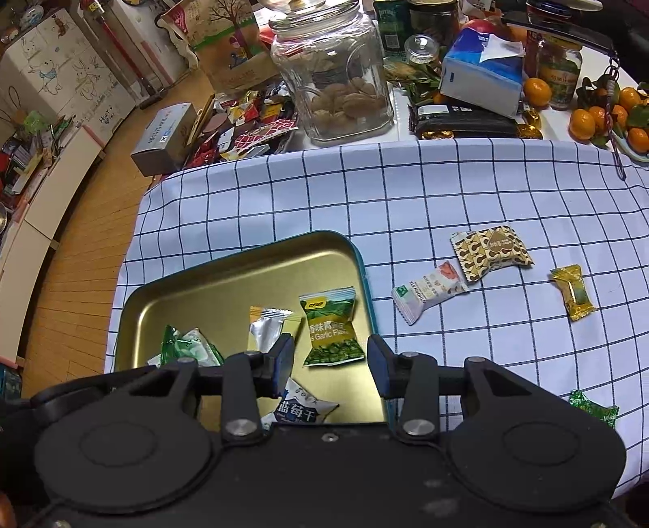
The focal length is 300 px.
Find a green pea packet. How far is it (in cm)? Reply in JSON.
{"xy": [329, 310], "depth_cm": 24.7}
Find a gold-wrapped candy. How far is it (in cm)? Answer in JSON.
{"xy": [568, 279], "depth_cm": 20.3}
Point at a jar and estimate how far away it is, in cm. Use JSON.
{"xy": [327, 55], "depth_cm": 26.0}
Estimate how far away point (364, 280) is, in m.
0.241
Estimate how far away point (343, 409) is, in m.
0.227
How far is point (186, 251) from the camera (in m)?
0.329
